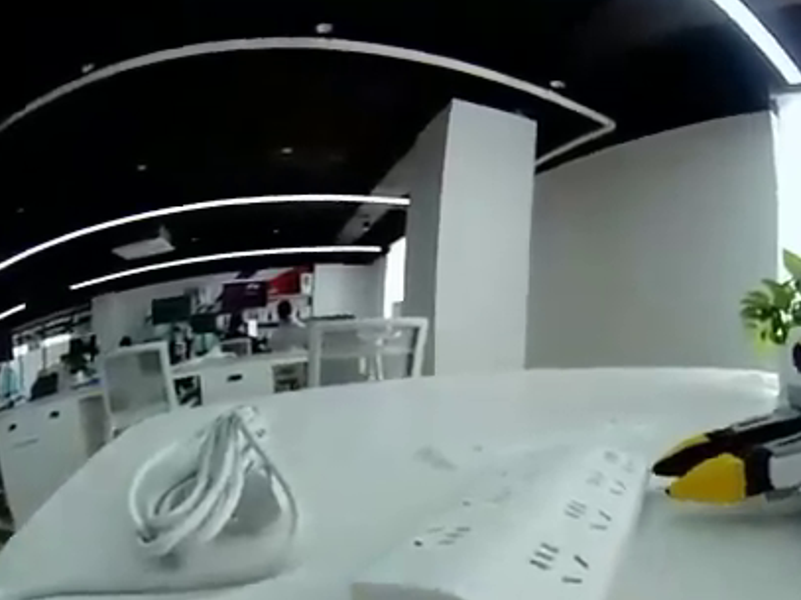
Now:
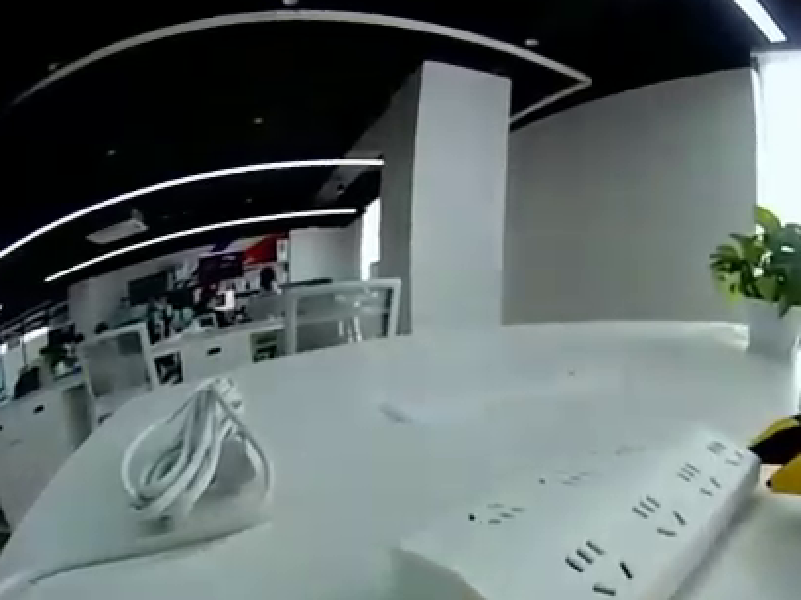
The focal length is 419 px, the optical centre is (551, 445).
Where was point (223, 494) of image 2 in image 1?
[243, 534]
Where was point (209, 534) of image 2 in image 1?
[227, 577]
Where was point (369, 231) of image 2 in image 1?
[393, 269]
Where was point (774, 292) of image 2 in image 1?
out of view
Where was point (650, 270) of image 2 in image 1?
[673, 317]
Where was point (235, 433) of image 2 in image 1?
[258, 466]
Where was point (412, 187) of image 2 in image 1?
[438, 227]
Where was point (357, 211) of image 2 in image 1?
[381, 249]
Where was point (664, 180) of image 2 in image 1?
[687, 225]
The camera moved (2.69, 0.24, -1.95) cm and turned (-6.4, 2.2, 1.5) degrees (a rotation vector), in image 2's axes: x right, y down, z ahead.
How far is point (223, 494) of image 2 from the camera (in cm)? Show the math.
Same point in image 1: (243, 534)
Lens distortion: too large to triangulate
Estimated depth ≈ 17.9 cm
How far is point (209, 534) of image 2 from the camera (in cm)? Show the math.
Same point in image 1: (227, 577)
Lens distortion: too large to triangulate
Estimated depth ≈ 15.8 cm
